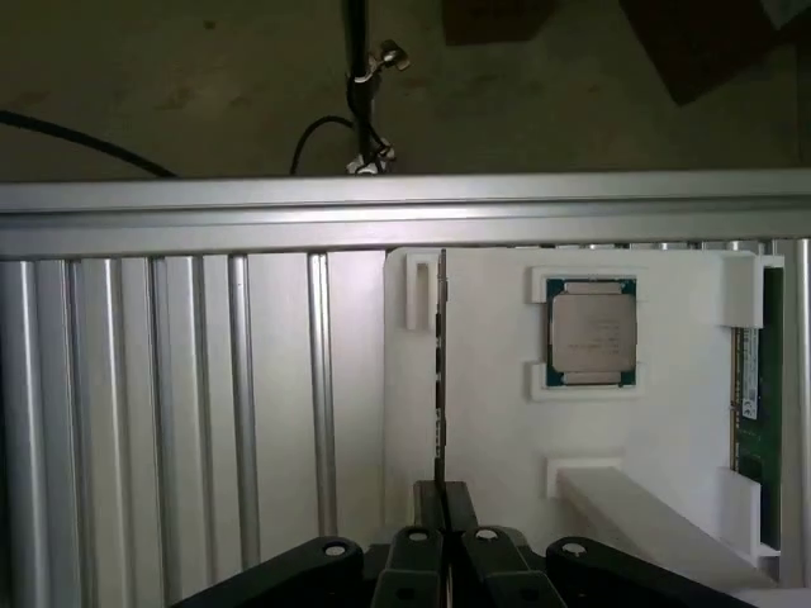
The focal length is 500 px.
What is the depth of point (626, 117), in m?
1.14
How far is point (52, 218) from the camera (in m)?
0.24
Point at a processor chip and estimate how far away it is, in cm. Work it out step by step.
Location: (592, 313)
Endpoints: (591, 280), (591, 384)
Span in pixels = 384 − 280 = 104 px
Real span ≈ 5.1 cm
Depth = focal length × real span ÷ span in pixels = 500 × 5.1 ÷ 104 = 24.5 cm
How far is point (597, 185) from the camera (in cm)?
26.1
